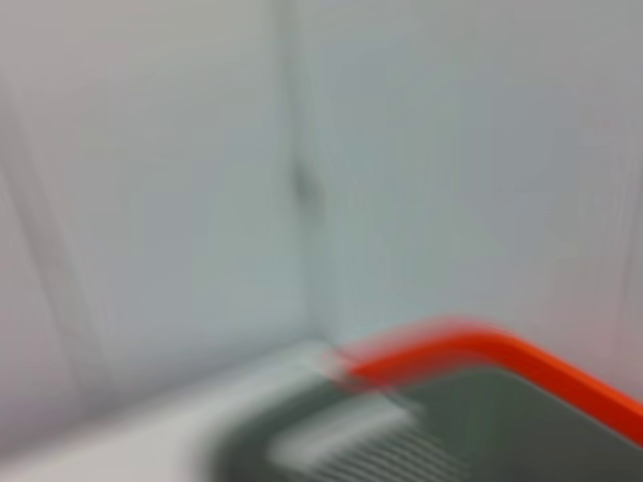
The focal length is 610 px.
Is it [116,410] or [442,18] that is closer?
[442,18]

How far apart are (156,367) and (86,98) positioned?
25.5 cm

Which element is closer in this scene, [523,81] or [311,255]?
[523,81]

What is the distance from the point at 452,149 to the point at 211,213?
0.22 metres

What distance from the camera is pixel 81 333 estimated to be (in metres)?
0.55

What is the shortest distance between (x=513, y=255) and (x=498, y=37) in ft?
0.58

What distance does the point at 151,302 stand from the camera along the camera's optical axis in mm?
557

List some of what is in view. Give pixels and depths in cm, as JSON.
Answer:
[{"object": "orange clip", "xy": [502, 351], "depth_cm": 46.4}]

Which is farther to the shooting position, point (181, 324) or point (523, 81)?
point (181, 324)

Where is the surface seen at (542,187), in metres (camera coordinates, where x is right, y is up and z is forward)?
(0.165, 0.043, 0.471)

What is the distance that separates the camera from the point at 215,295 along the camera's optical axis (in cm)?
57.5

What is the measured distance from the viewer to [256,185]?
0.54 metres

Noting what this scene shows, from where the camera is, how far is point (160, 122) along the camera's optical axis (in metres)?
0.50

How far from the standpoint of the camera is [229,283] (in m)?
0.57

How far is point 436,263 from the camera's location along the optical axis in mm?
584

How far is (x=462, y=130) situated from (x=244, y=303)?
259 millimetres

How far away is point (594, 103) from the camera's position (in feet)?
1.39

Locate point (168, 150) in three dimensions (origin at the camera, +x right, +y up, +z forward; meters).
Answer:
(-0.132, 0.078, 0.508)
